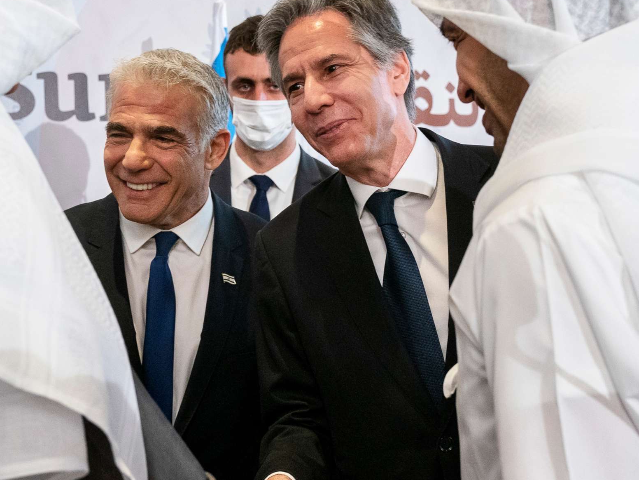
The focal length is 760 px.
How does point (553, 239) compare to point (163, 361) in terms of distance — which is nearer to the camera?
point (553, 239)

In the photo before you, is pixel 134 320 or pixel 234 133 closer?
pixel 134 320

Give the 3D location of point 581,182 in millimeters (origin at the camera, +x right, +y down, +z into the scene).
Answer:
(430, -95, 1248)

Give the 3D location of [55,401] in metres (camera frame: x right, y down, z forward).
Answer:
(-0.39, 0.24, 1.10)

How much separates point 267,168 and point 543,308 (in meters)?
2.58

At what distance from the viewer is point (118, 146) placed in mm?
2710

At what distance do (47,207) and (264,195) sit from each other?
2.49 m

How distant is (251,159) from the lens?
367 centimetres

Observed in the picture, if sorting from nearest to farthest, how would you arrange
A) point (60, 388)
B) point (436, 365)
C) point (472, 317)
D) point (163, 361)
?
1. point (60, 388)
2. point (472, 317)
3. point (436, 365)
4. point (163, 361)

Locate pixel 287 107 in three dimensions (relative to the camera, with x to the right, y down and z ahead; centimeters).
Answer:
(-16, -64, 363)

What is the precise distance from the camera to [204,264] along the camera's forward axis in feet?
8.93

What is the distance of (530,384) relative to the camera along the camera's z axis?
1222 millimetres

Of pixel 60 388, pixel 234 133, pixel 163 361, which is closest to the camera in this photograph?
pixel 60 388

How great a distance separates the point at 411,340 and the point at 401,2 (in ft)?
7.69

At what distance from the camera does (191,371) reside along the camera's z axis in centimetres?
246

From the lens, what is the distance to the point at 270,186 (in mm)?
3646

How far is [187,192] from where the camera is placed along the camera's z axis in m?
2.70

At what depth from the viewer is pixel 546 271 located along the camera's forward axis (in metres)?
1.20

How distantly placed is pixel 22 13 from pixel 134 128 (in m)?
1.41

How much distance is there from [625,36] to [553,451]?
716 mm

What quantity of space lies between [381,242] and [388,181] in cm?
22

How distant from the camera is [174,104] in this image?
2.70 meters

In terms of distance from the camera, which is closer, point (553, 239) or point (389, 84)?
point (553, 239)
